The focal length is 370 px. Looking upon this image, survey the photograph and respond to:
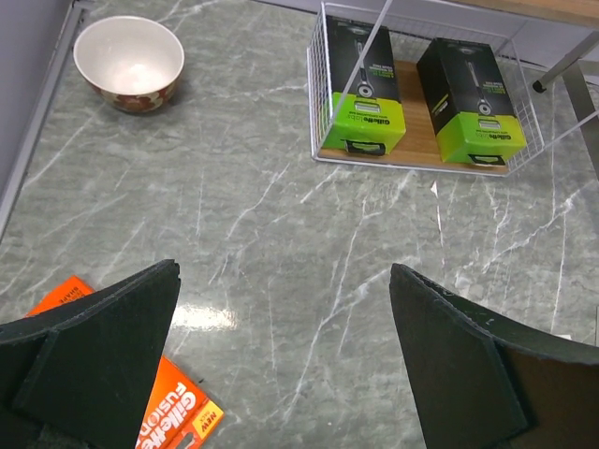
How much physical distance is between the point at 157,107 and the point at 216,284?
224mm

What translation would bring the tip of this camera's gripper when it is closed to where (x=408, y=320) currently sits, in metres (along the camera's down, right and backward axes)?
(0.015, 0.044, 0.024)

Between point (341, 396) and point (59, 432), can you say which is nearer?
point (59, 432)

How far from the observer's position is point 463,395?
0.083 metres

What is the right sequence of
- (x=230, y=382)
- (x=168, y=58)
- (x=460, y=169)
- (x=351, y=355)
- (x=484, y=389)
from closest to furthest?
(x=484, y=389), (x=230, y=382), (x=351, y=355), (x=168, y=58), (x=460, y=169)

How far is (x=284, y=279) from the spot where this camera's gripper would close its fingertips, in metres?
0.276

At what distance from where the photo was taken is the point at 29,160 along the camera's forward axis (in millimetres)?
411

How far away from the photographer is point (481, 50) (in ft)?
1.786

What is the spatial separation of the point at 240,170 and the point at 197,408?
10.60 inches

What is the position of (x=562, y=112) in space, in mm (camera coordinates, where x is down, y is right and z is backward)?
(-201, 464, -637)

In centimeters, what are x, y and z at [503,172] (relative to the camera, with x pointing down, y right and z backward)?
(-8.1, 30.5, -54.1)

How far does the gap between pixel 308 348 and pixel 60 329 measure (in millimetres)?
346

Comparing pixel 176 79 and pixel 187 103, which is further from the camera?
pixel 187 103

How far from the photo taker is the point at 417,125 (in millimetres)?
536

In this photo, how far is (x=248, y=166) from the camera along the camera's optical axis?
1.525ft

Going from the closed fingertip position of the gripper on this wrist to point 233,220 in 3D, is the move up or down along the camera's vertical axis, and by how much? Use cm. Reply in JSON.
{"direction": "up", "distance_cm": 2.5}

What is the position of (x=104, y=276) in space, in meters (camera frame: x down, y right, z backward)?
(0.052, -0.203, -0.382)

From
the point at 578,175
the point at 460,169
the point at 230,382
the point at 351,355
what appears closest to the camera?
the point at 230,382

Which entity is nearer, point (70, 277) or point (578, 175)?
point (70, 277)

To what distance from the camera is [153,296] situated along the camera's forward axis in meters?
0.122

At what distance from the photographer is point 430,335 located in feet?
0.342

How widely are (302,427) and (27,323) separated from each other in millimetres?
347

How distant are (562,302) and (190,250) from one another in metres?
0.493

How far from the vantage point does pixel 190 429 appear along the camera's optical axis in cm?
33.5

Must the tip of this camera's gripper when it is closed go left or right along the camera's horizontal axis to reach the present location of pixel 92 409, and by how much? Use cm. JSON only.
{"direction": "left", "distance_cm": 4.4}

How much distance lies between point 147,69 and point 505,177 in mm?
529

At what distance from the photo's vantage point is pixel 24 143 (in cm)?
42.0
